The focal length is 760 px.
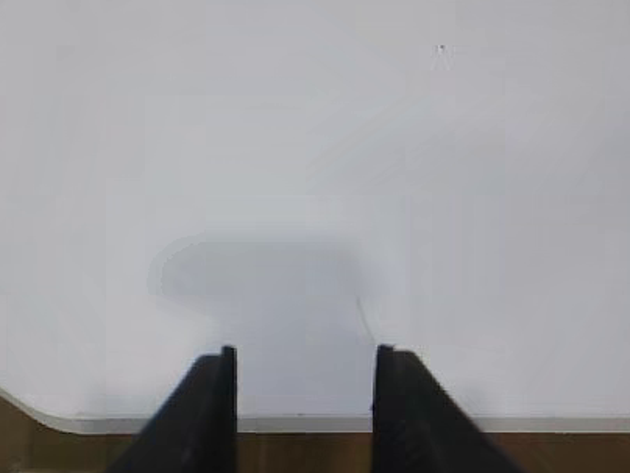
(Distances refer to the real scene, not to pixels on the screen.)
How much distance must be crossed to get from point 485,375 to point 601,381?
5.0 cm

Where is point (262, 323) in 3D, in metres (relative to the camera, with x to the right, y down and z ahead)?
(-0.024, 0.040, 0.349)

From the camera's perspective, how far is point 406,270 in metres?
0.37

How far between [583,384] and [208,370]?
0.873 feet

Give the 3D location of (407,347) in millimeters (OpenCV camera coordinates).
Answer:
(42, 50, 344)

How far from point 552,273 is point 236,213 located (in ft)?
0.52

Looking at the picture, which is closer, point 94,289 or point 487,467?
point 487,467

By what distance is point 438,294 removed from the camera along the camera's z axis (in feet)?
1.18

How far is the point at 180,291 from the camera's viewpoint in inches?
14.10

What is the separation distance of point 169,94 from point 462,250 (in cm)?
18.8

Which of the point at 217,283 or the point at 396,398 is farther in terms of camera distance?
the point at 217,283

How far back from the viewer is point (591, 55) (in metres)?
0.46

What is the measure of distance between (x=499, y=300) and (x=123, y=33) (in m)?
0.28

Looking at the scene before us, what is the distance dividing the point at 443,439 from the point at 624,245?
32.2 centimetres

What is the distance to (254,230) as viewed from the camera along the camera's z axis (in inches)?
14.97

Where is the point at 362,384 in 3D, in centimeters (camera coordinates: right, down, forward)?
(2.1, 6.4, 33.2)

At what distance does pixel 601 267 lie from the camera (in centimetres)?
37.2

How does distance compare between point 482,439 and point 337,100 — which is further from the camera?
point 337,100

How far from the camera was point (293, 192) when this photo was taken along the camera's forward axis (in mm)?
395

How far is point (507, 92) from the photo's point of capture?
44.2 cm

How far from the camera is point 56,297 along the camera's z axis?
0.35 meters
